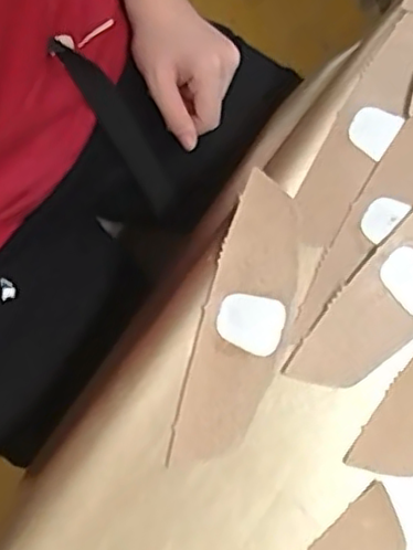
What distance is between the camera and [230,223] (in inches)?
17.62

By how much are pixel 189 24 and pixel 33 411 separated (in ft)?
1.05

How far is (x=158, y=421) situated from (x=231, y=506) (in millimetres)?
63

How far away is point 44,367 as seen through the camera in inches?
22.73

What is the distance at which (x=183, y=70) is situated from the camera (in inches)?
20.41

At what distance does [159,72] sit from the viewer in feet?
1.72

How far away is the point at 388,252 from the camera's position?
437mm

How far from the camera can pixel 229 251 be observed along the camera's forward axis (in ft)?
1.46

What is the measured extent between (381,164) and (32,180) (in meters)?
0.23

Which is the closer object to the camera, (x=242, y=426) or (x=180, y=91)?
(x=242, y=426)

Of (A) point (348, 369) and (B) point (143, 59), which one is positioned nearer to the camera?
(A) point (348, 369)

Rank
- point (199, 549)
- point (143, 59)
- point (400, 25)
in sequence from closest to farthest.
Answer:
point (199, 549) < point (400, 25) < point (143, 59)

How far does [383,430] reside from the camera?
0.43 metres

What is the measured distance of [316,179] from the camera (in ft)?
1.48

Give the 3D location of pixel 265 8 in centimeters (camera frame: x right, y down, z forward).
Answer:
(11.0, -49.8, 132.2)

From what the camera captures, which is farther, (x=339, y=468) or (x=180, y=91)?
(x=180, y=91)

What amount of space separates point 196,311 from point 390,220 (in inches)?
5.17

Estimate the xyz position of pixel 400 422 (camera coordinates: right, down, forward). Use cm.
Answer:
(11.2, 8.5, 42.6)

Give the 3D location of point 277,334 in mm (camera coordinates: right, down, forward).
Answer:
(42, 35, 435)

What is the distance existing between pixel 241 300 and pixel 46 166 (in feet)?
0.55

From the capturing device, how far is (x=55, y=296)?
574mm

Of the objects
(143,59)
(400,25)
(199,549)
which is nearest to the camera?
(199,549)

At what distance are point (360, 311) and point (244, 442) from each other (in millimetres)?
103
